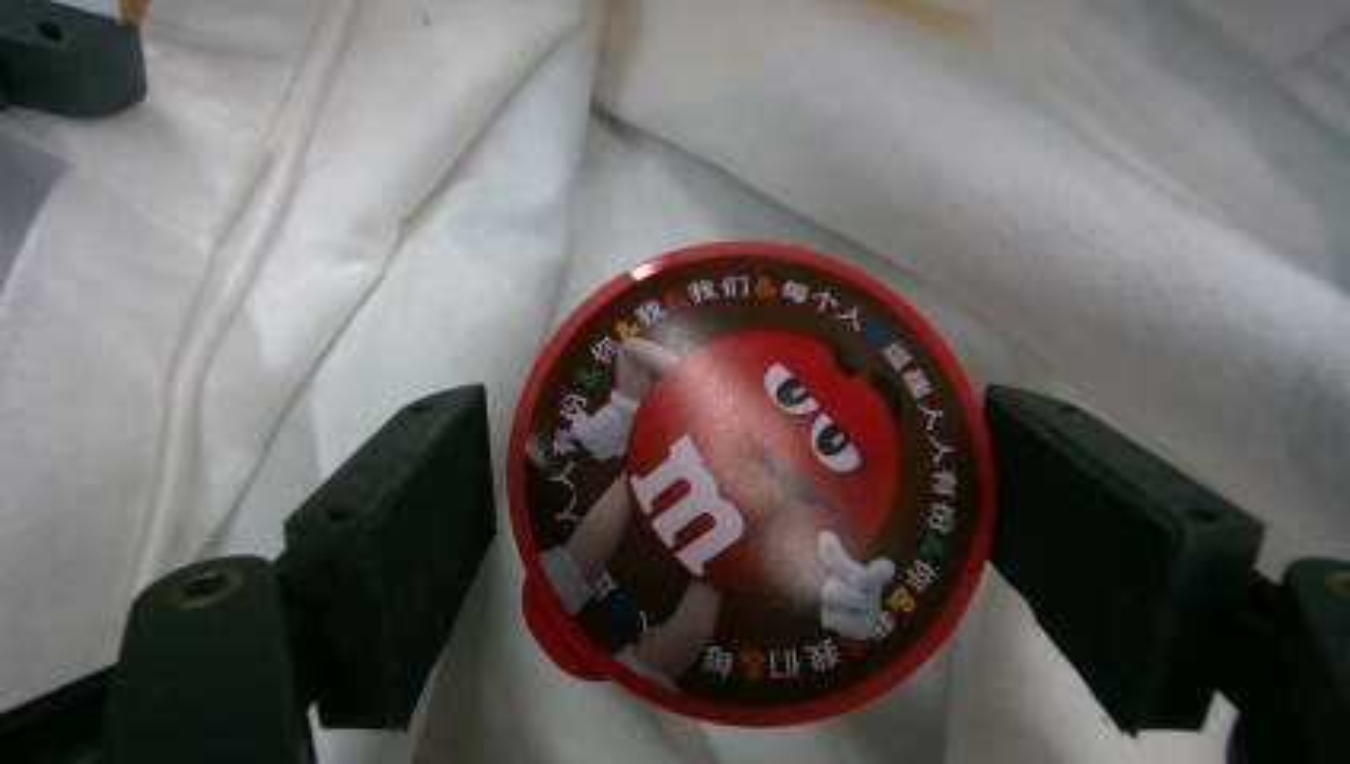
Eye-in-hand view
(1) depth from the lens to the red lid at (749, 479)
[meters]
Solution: The camera is 0.087 m from the red lid at (749, 479).
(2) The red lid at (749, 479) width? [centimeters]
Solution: The red lid at (749, 479): about 6.2 cm.
